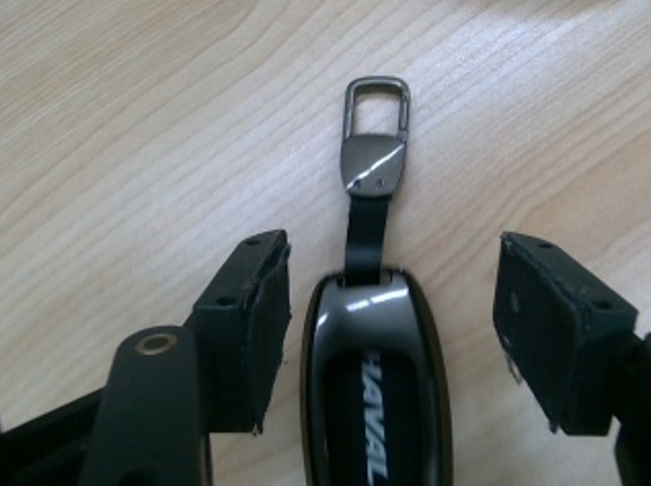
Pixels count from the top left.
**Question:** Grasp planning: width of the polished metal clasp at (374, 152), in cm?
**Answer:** Something like 2.0 centimetres.

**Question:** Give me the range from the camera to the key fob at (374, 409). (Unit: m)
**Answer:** The key fob at (374, 409) sits about 0.121 metres away.

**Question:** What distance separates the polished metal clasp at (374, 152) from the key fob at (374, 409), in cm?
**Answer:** Around 7.5 centimetres.

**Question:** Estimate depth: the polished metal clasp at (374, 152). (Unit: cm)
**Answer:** Looks like 13.8 centimetres.

